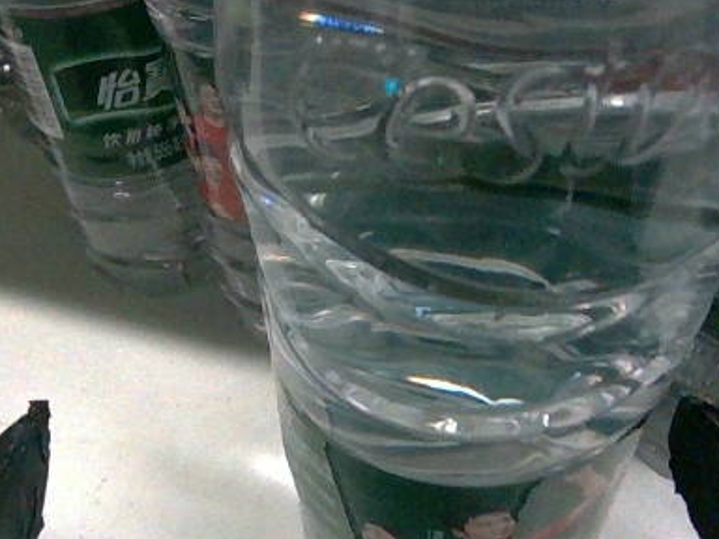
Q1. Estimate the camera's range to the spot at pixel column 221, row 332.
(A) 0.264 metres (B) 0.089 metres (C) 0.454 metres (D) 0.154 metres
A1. A

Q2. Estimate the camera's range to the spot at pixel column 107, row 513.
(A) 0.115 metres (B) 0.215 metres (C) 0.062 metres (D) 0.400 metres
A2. B

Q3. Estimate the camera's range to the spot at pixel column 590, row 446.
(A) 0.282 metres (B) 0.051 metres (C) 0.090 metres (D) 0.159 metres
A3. C

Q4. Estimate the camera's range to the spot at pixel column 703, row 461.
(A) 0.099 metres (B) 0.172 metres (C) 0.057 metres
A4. A

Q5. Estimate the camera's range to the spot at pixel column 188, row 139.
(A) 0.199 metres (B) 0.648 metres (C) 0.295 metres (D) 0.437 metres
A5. A

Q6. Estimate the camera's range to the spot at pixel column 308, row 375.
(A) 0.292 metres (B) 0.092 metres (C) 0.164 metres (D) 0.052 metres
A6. B

